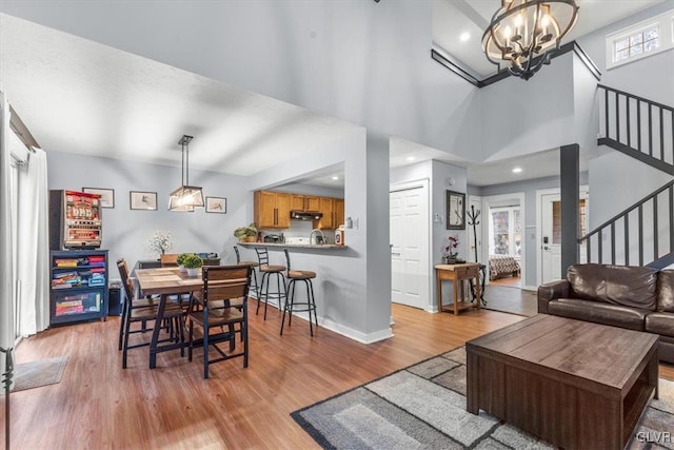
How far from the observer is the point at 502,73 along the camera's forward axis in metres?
4.82

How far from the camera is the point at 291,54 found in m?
2.96

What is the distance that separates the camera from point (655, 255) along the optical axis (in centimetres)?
370

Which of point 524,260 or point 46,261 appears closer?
point 46,261

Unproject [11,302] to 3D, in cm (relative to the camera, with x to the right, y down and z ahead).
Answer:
(-216, 52, 201)

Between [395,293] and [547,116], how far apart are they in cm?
359

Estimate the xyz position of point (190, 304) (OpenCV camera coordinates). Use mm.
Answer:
(-1483, 797, 3062)

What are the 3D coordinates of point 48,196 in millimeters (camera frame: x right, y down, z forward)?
(-3950, -390, 4160)

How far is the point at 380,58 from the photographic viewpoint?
145 inches

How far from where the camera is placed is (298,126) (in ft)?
11.8

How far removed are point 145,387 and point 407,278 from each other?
3.96 metres

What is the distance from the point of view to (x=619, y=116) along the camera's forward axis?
499cm

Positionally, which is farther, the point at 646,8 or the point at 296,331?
the point at 646,8

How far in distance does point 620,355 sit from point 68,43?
13.6 feet

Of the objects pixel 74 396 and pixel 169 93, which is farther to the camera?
pixel 169 93

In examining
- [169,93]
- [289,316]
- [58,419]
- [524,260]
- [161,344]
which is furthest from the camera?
[524,260]

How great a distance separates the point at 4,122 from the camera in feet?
6.86

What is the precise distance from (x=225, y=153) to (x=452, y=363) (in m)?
4.19

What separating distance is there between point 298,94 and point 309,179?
2779 millimetres

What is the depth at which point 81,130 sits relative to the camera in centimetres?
376

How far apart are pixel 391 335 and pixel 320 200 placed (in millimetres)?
4092

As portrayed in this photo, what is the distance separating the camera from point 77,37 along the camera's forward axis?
80.8 inches

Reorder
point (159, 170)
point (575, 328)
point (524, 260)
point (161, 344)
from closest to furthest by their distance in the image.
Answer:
point (575, 328) → point (161, 344) → point (159, 170) → point (524, 260)
